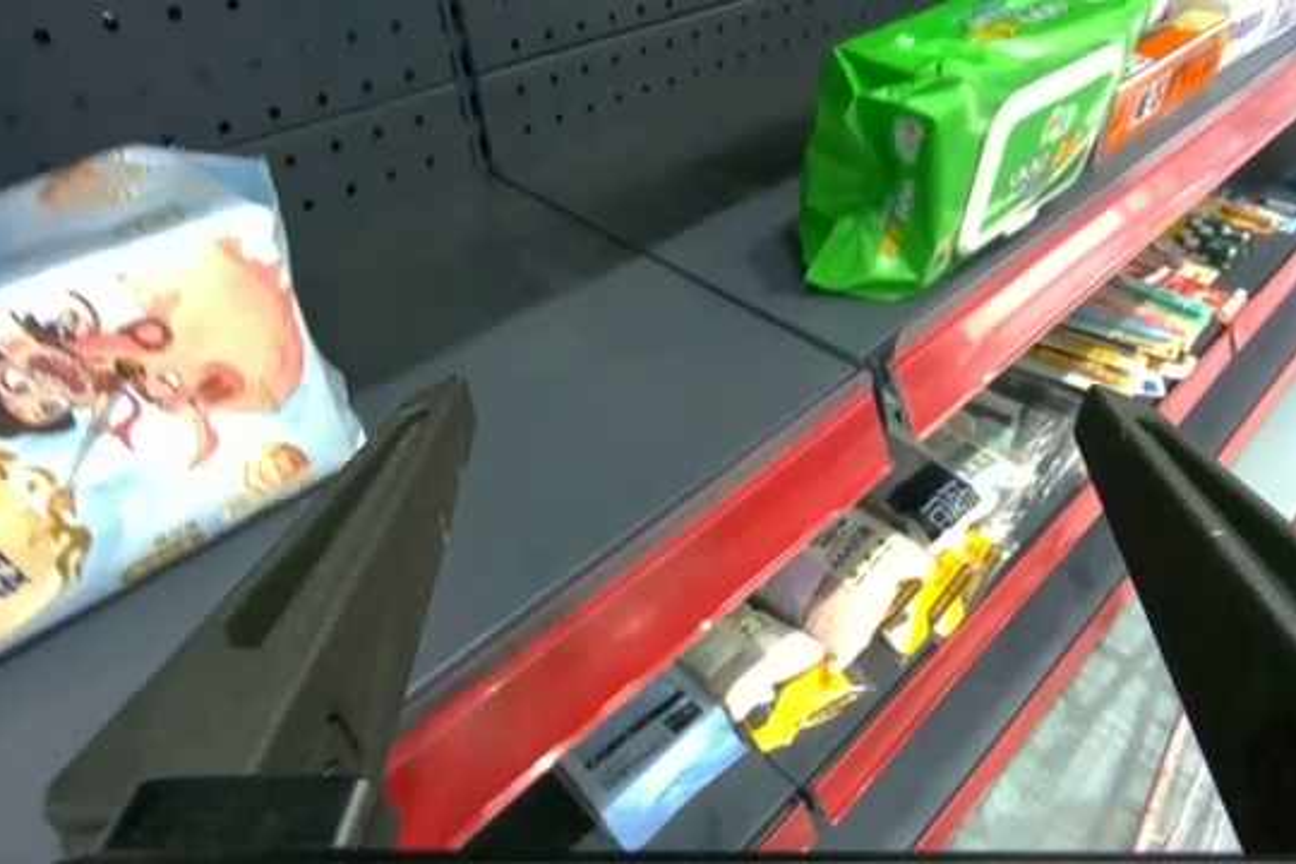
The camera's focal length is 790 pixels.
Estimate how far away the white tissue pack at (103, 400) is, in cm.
24.7
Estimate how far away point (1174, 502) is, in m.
0.10
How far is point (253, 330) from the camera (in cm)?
25.0
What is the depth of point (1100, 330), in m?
1.01
